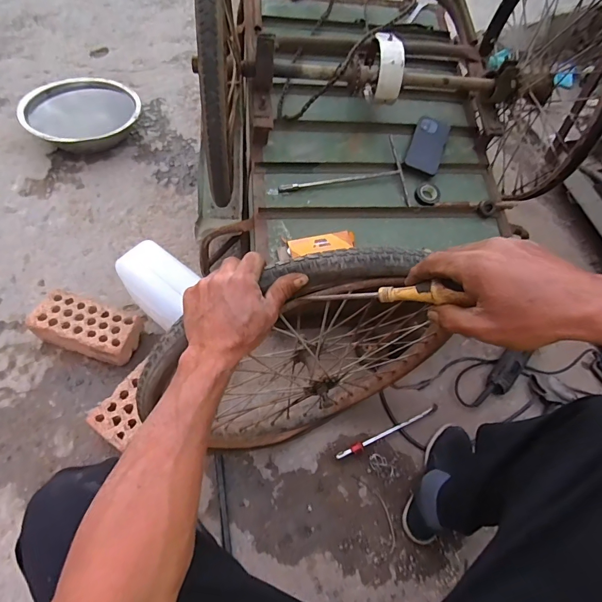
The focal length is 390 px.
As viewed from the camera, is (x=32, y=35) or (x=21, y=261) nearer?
(x=21, y=261)

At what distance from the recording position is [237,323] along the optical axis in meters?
0.406

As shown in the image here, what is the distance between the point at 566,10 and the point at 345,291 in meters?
0.909

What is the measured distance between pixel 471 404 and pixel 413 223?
1.566ft

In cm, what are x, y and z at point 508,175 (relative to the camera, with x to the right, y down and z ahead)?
(54.0, -32.7, 102.9)

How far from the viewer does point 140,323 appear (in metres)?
0.962

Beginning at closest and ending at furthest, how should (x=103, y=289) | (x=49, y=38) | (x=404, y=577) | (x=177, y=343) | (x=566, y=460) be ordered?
(x=177, y=343) → (x=566, y=460) → (x=404, y=577) → (x=103, y=289) → (x=49, y=38)

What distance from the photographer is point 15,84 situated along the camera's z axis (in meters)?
1.694

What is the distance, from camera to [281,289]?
1.436 ft

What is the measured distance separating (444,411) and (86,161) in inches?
55.75

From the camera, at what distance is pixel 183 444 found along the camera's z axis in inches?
13.48

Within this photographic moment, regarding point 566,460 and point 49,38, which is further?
point 49,38

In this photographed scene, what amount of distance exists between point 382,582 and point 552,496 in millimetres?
415

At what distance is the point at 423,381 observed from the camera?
1.029 meters

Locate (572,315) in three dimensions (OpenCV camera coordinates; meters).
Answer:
(0.193, 0.010, 0.280)

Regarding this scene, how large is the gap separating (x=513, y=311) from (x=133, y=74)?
2035 mm

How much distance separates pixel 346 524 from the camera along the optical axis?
0.817 m

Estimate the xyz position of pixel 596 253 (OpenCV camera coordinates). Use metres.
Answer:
(1.007, -0.161, 1.346)

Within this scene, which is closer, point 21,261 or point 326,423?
point 326,423

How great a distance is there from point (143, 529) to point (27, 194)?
1364mm

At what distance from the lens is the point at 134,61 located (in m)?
1.851

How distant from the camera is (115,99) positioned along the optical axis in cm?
142.2

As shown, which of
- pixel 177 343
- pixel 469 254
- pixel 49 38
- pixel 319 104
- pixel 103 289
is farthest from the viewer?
pixel 49 38
